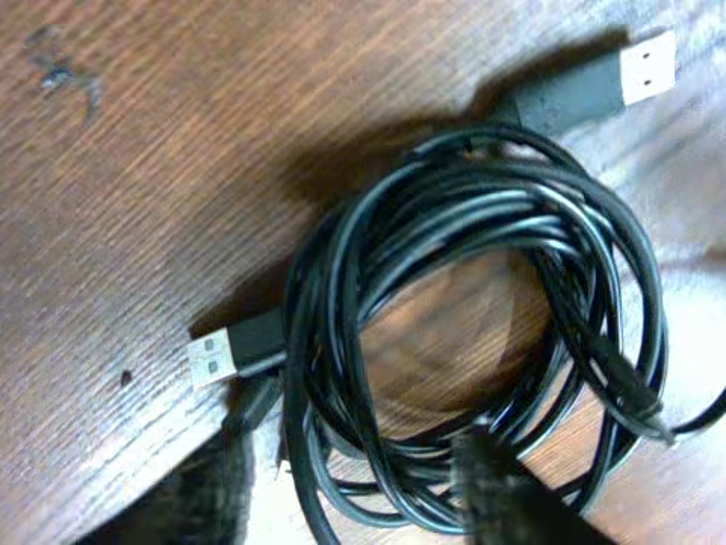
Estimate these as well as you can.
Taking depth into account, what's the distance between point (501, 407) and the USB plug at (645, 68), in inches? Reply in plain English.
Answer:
Going straight from point (501, 407) to the USB plug at (645, 68) covers 4.0 in.
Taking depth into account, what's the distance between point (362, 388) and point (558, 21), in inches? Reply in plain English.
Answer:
Going straight from point (362, 388) to point (558, 21) covers 3.6 in.
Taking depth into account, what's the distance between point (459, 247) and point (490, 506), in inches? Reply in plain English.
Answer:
Going straight from point (459, 247) to point (490, 506) covers 2.1 in.
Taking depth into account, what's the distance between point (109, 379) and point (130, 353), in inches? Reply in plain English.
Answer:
Going straight from point (109, 379) to point (130, 353) covers 0.4 in.
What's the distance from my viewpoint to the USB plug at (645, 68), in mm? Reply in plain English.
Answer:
Measured from the camera, the USB plug at (645, 68) is 114 mm away.
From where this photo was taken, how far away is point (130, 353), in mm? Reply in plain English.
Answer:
The camera is separated from point (130, 353) by 124 mm.
